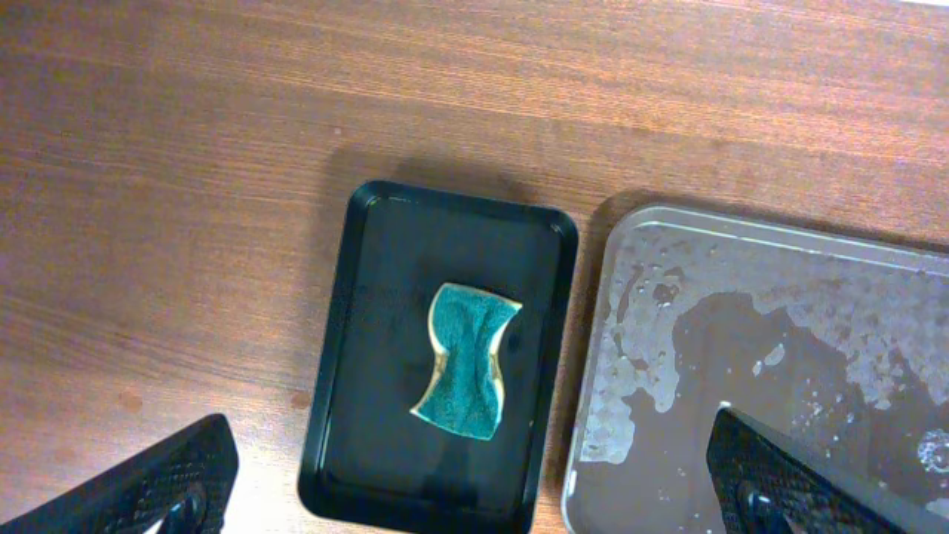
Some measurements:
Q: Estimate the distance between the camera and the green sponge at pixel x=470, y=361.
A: 39.2 cm
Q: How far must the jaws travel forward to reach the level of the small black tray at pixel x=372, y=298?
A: 29.7 cm
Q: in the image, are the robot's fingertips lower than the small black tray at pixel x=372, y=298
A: yes
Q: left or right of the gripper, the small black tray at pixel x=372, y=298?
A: left
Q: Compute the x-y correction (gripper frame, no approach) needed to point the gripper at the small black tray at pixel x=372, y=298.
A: left 9.1 cm / down 13.8 cm
